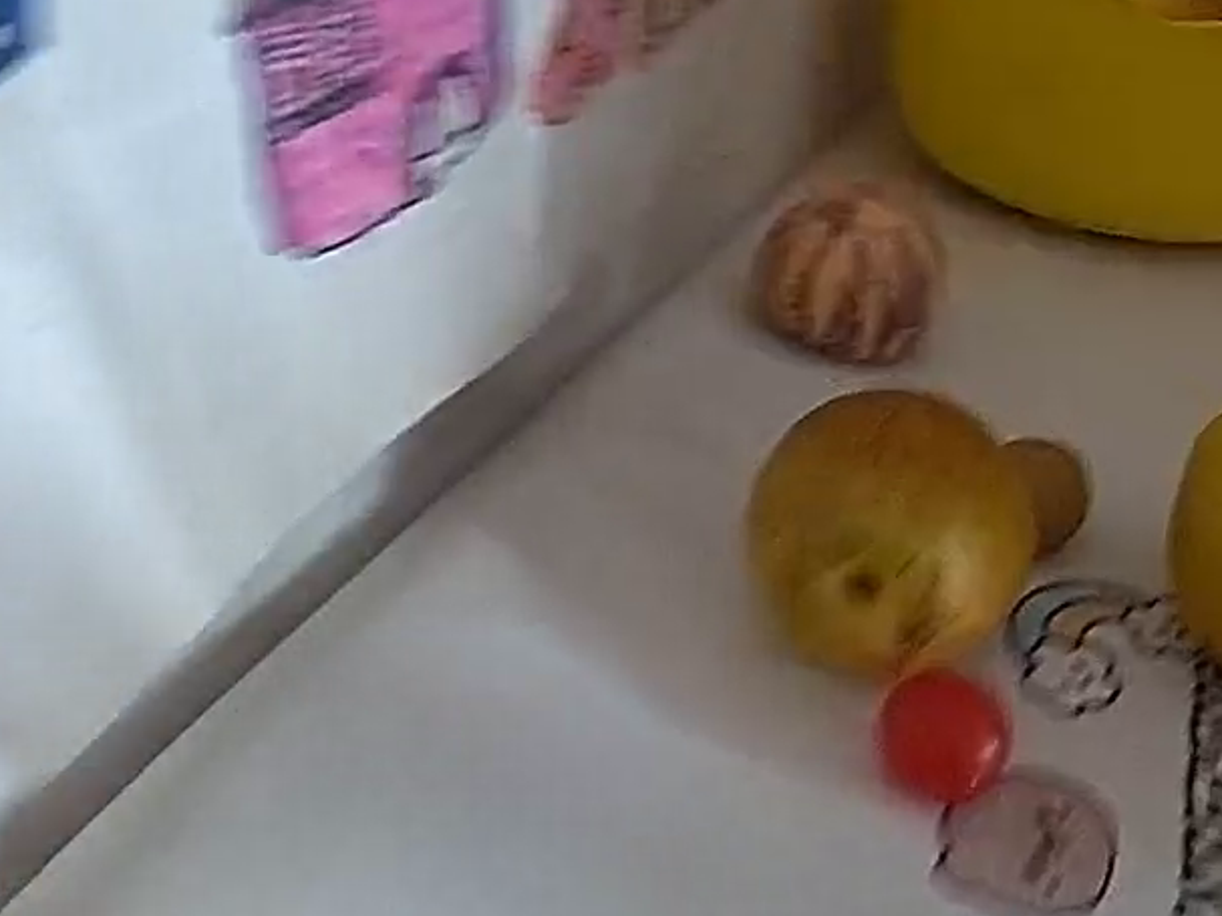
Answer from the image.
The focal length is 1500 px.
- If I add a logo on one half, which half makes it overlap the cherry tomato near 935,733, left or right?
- right
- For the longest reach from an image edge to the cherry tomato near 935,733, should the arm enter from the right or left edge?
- left
